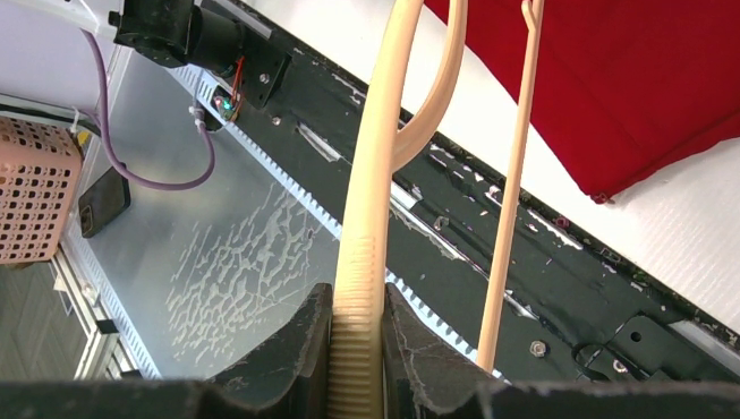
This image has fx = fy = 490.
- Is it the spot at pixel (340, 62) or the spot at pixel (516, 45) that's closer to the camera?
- It's the spot at pixel (516, 45).
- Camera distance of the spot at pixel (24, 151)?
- Roughly 77.6 cm.
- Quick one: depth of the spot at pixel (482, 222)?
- Somewhere near 38.7 cm.
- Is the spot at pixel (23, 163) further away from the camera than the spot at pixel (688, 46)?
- Yes.
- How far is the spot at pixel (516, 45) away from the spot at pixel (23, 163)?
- Estimated: 77.7 cm.
